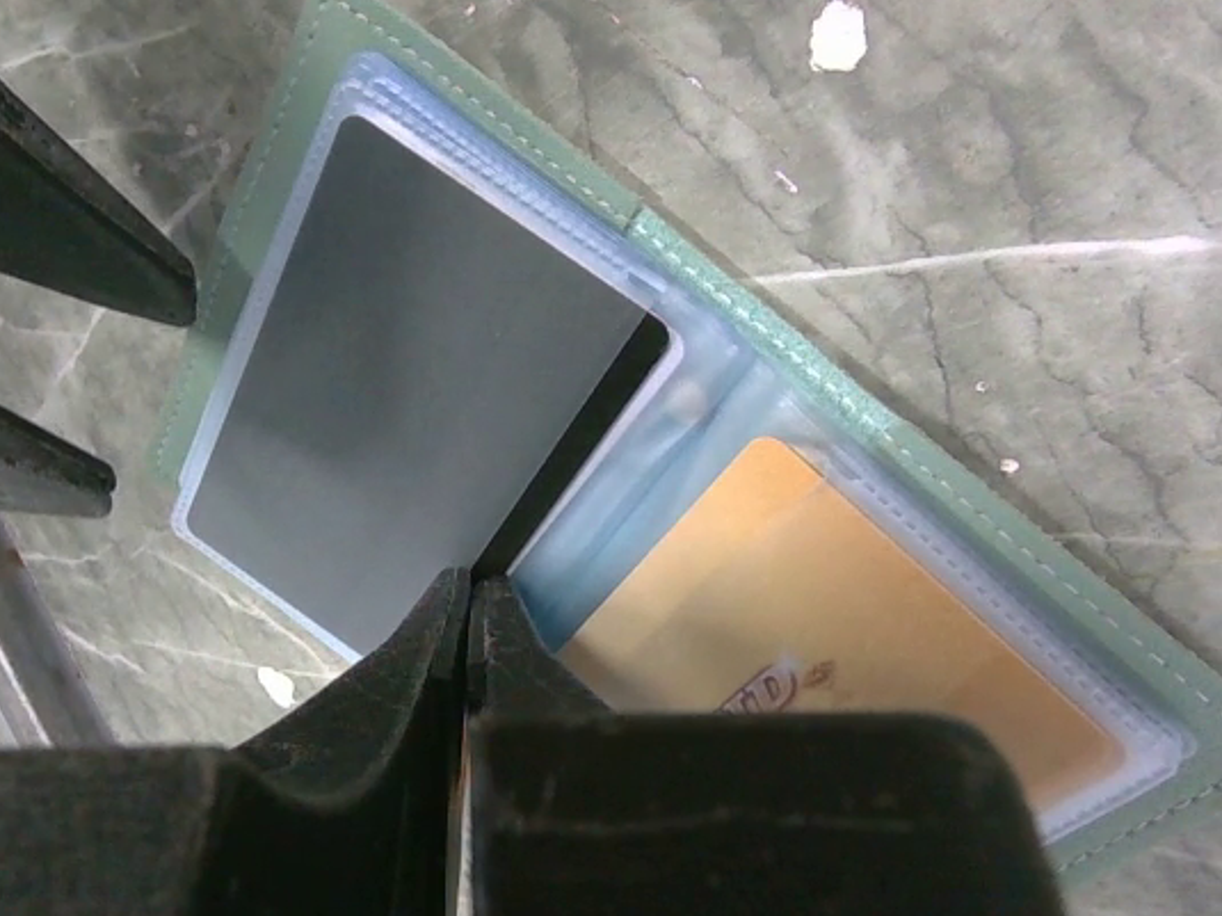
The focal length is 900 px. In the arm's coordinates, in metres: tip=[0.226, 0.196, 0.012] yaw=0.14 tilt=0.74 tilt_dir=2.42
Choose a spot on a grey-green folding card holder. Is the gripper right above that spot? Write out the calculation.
Grey-green folding card holder: at (343, 28)
Going straight down, the gripper lands at: (507, 570)
Gap right in the image ≈ -0.029 m
Gap up in the image ≈ 0.086 m
Image right, in the arm's axes = (cos(yaw), sin(yaw)) = (cos(0.14), sin(0.14)) = (0.990, 0.140)
Image up, in the arm's axes = (-sin(yaw), cos(yaw)) = (-0.140, 0.990)
Move = gap right × image right + gap up × image up = -0.029 × (0.990, 0.140) + 0.086 × (-0.140, 0.990) = (-0.041, 0.081) m
Target = tip + move = (0.226, 0.196) + (-0.041, 0.081) = (0.185, 0.277) m
Length of the move = √((-0.041)² + 0.081²) = 0.091 m
Lined up (within 0.02 m)? 0.091 ≥ 0.02, so no
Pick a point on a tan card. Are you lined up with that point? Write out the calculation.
Tan card: at (775, 601)
Going straight down, the gripper lands at: (507, 570)
Gap right in the image ≈ 0.047 m
Gap up in the image ≈ 0.012 m, after correcting for the viewing angle (in raw pixels, the point is below the landing spot)
Image right, in the arm's axes = (cos(yaw), sin(yaw)) = (cos(0.14), sin(0.14)) = (0.990, 0.140)
Image up, in the arm's axes = (-sin(yaw), cos(yaw)) = (-0.140, 0.990)
Move = gap right × image right + gap up × image up = 0.047 × (0.990, 0.140) + 0.012 × (-0.140, 0.990) = (0.045, 0.018) m
Target = tip + move = (0.226, 0.196) + (0.045, 0.018) = (0.271, 0.214) m
Length of the move = √(0.045² + 0.018²) = 0.048 m
Lined up (within 0.02 m)? 0.048 ≥ 0.02, so no
